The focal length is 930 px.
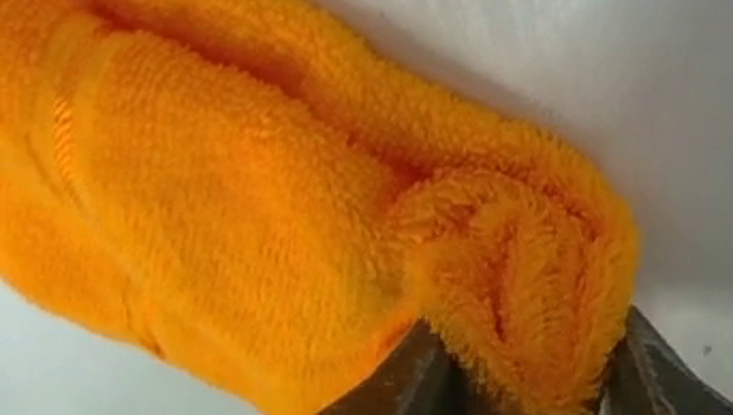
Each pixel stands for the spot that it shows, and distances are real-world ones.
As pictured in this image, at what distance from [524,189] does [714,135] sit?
28 mm

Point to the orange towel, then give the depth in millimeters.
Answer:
(195, 193), 147 millimeters

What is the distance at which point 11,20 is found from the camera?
15.1 centimetres

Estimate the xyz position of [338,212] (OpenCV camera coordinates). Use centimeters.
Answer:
(-0.3, 0.1, 13.8)

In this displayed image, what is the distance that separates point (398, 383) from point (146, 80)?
2.55 inches

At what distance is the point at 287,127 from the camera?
140 millimetres

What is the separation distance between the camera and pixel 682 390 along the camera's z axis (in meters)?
0.099

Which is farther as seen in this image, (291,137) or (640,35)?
(291,137)

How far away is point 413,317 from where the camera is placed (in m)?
0.135

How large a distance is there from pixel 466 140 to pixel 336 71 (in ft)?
0.071

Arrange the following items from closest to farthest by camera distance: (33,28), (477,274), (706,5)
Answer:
(706,5), (477,274), (33,28)

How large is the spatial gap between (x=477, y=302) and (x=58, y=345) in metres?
0.202

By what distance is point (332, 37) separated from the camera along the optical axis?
0.456 feet

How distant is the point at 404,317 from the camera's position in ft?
0.451

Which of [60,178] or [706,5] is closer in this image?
[706,5]

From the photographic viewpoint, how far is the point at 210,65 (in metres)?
0.146

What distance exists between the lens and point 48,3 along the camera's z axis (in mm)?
151

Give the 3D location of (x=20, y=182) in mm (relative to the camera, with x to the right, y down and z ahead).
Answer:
(-57, -4, 169)
